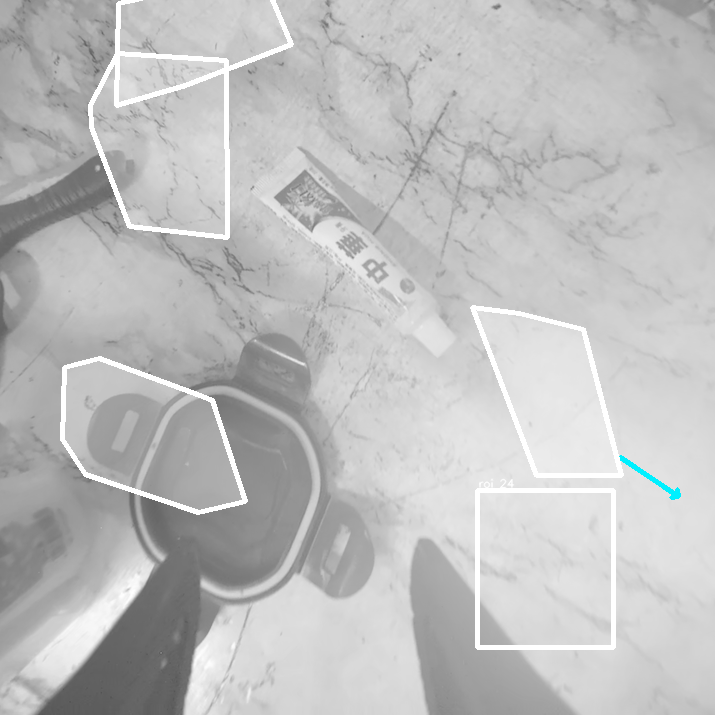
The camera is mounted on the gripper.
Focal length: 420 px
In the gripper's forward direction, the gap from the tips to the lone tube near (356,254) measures 11 cm.
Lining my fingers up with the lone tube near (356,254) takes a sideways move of 2 cm right.
